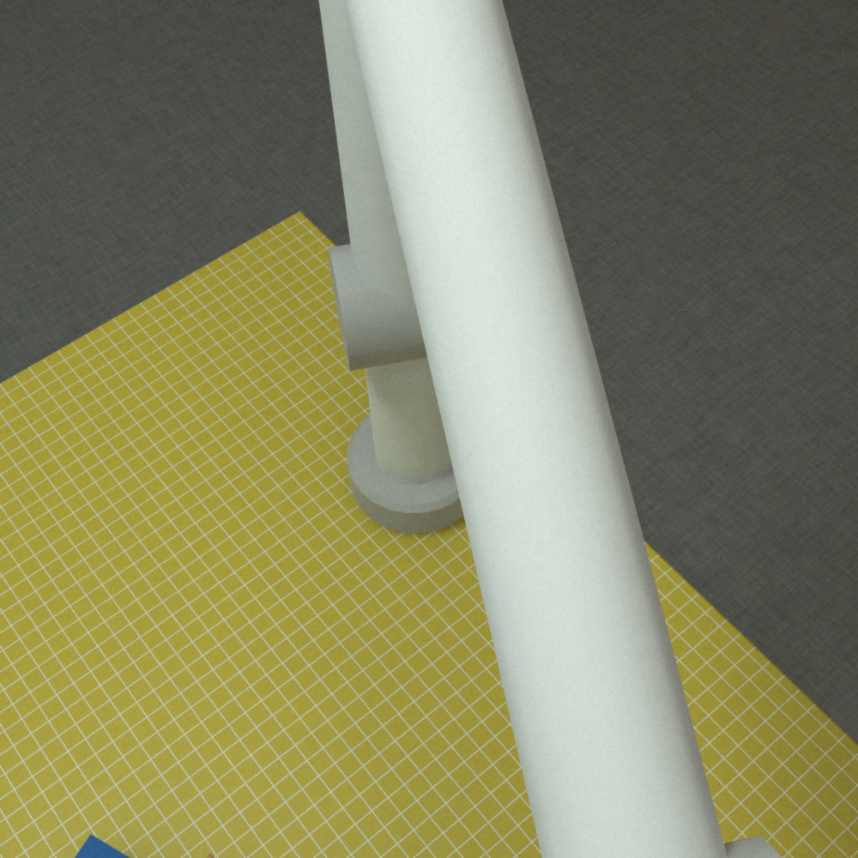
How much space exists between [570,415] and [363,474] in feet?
1.383

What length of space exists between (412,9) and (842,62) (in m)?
2.072

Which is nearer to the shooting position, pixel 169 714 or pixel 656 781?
pixel 656 781

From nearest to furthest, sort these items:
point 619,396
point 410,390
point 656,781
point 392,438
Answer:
point 656,781
point 410,390
point 392,438
point 619,396

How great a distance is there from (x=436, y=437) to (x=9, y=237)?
1.516 m

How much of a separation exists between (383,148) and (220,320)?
0.512 metres

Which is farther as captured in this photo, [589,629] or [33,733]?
[33,733]

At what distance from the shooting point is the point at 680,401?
177.5 cm

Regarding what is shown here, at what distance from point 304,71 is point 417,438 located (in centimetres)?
168.5

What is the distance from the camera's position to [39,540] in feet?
2.538

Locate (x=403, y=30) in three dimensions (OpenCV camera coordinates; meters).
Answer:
(-0.008, -0.129, 0.374)

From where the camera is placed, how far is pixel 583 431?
1.131ft

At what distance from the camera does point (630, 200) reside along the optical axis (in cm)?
201.4

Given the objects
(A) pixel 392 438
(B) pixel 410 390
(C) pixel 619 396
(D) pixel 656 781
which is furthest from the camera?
(C) pixel 619 396

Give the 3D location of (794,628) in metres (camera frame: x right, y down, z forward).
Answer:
(0.494, 0.269, 1.563)

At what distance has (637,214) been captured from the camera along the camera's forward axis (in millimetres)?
1995

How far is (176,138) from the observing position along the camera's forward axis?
6.978 feet

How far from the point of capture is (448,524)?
0.767 metres

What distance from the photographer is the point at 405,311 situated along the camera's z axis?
0.604 m

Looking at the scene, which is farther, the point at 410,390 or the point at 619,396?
the point at 619,396

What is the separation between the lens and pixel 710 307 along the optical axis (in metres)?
1.876

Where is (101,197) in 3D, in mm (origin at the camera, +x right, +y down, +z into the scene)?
(-579, -409, 2046)

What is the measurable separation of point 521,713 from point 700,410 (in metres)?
1.483
